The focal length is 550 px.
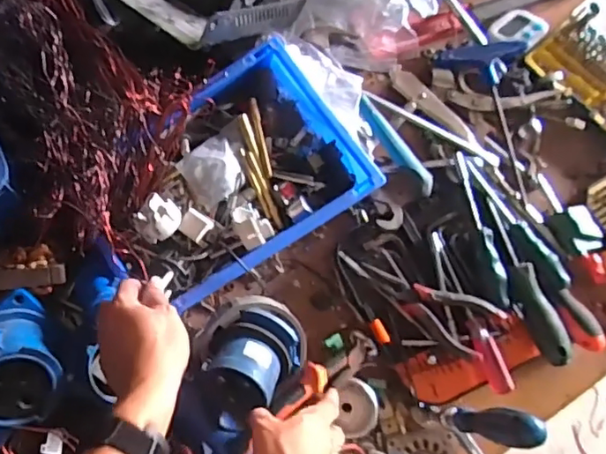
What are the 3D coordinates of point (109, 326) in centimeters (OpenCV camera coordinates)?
(-16.1, 8.1, 43.6)

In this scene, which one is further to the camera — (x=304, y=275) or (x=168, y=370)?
(x=304, y=275)

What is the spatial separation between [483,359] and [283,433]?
28.8 cm

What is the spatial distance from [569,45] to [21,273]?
2.527 ft

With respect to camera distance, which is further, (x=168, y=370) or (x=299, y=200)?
(x=299, y=200)

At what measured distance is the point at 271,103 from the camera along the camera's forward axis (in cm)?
66.0

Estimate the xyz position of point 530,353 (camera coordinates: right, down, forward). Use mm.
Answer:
(242, 137, 693)

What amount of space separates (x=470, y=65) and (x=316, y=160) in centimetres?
27.2

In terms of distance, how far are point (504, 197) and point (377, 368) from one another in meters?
0.27

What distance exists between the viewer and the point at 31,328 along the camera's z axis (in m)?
0.55

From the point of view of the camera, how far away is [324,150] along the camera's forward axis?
665mm

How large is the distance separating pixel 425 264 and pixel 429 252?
0.61 inches

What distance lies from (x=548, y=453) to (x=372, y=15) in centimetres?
113.5

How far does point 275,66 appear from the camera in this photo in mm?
661

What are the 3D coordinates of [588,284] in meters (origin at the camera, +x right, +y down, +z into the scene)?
(0.334, 0.065, 0.762)

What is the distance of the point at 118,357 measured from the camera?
16.61 inches

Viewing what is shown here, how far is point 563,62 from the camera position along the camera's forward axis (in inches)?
32.10

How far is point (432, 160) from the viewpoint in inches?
30.29

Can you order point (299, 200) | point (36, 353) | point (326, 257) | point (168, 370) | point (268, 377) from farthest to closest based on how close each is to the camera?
1. point (326, 257)
2. point (299, 200)
3. point (268, 377)
4. point (36, 353)
5. point (168, 370)

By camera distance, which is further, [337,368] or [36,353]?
[337,368]

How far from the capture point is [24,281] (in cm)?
55.4

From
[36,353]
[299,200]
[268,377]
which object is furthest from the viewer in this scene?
[299,200]

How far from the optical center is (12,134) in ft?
1.72
